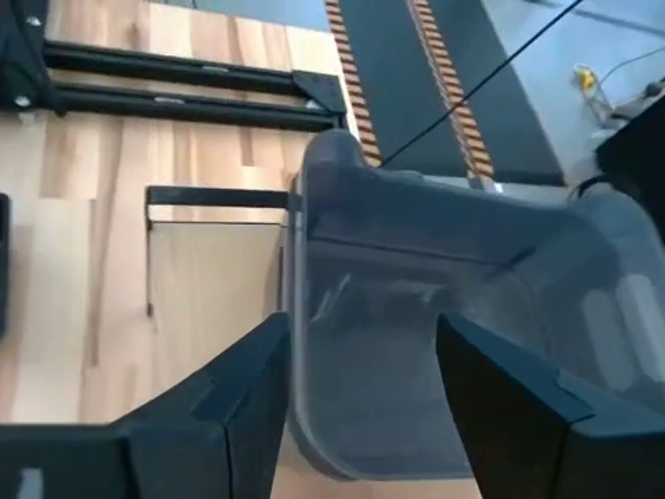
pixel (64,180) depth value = 404 millimetres.
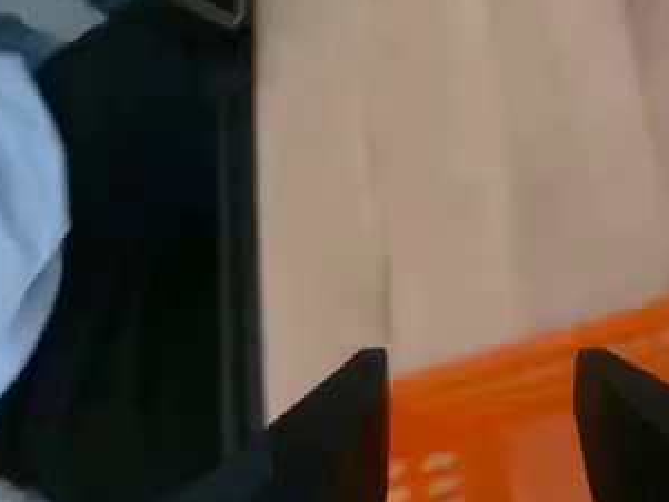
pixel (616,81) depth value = 214 millimetres.
